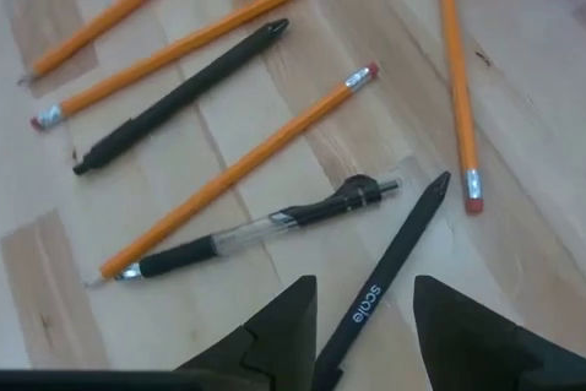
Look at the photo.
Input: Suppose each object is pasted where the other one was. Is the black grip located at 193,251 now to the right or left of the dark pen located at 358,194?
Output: right
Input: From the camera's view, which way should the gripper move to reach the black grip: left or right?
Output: left
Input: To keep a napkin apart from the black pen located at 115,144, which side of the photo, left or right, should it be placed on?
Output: right
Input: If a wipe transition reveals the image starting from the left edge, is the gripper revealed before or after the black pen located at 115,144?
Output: after
